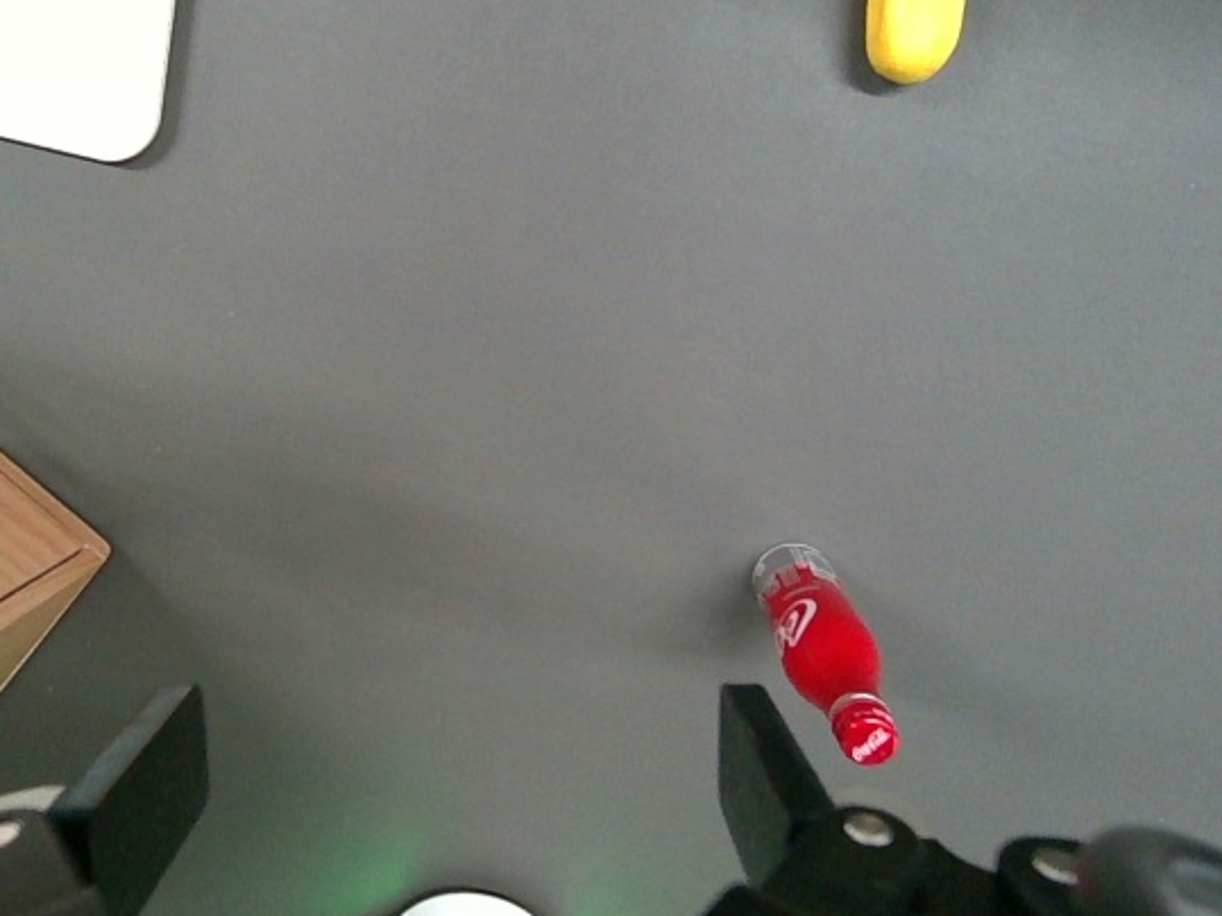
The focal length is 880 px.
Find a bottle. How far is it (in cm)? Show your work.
Location: (826, 651)
Opposite edges: (790, 679), (869, 629)
Size in the image = sqrt((869 - 790)^2 + (679 - 629)^2) = 93 px
Physical size: about 5.1 cm
Distance = focal length * physical size / size in the image = 880 * 5.1 / 93 = 48.3 cm
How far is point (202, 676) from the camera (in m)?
0.634
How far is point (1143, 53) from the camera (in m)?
0.491
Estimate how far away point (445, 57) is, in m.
0.524
